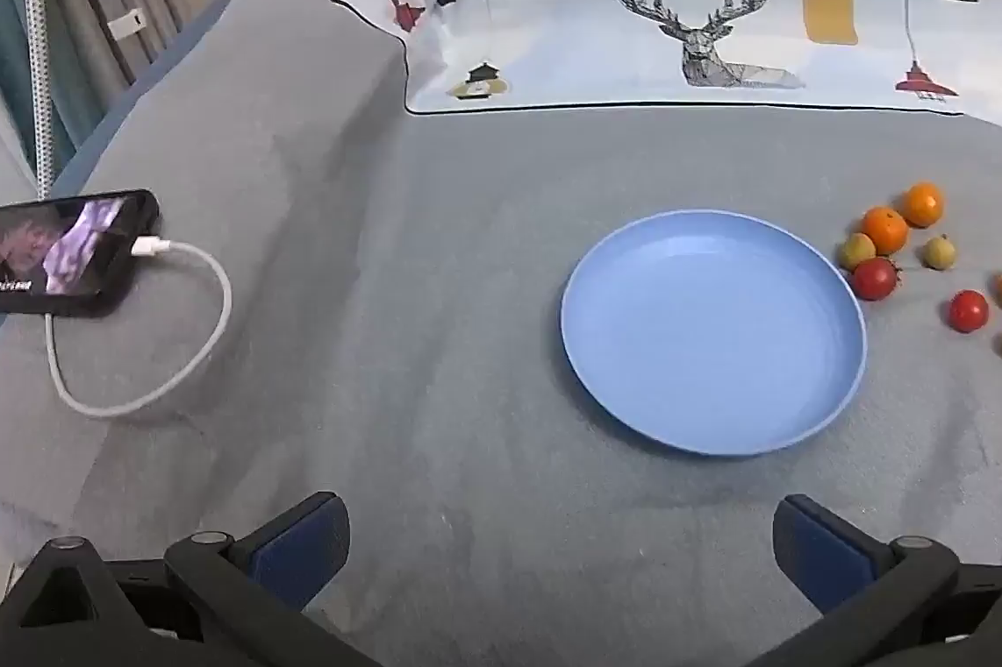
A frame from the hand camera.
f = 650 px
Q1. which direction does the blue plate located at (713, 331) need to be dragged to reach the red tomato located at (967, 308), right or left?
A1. Right.

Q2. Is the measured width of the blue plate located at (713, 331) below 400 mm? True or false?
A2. True.

